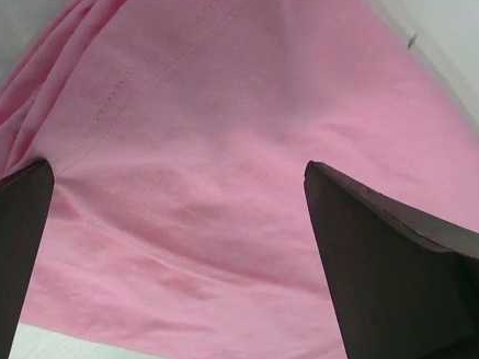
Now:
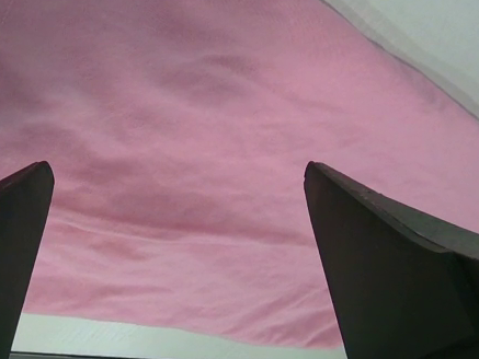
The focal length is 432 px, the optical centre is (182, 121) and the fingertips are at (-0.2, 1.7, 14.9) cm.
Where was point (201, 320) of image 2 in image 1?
out of view
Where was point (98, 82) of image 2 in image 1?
[221, 133]
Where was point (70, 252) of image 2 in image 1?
[138, 284]
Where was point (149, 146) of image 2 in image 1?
[243, 194]
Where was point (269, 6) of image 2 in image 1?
[392, 83]
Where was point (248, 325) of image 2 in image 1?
out of view
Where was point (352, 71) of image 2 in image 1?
[447, 151]
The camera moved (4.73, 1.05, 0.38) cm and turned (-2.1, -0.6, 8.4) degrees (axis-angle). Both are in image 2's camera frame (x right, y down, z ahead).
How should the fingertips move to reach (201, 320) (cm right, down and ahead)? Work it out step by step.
Match in image 1: out of view, so can't triangulate
Depth ≈ 28.1 cm
Right of the camera ≈ 1.3 cm
Down from the camera ≈ 13.1 cm
From the fingertips = (right, down, depth) - fingertips = (1.3, 13.1, 28.1) - (-0.2, 1.7, 14.9) = (1.5, 11.4, 13.2) cm
Between the fingers? no
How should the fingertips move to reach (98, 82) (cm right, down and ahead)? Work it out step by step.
Match in image 1: (221, 133)
Lens distortion: small
Corrected for the turn = (221, 133) rotated by (2.1, 0.6, -8.4) degrees = (226, 111)
Parallax in x = 226 - 98 = 128 px
Pixels from centre = 226 - 182 = 44 px
Depth = (focal length * move right - pixels from centre * move ahead) / parallax = (432 * 4.73 - 44 * 0.38) / 128 = (2043.36 - 16.72) / 128 = 2026.64 / 128 = 15.8 cm
Right of the camera = (x - centre x) * depth / focal length = (98 - 182) * 15.8 / 432 = -3.1 cm
Down from the camera = (y - centre y) * depth / focal length = (82 - 121) * 15.8 / 432 = -1.4 cm
From the fingertips = (right, down, depth) - fingertips = (-3.1, -1.4, 15.8) - (-0.2, 1.7, 14.9) = (-2.9, -3.1, 0.9) cm
Between the fingers? no
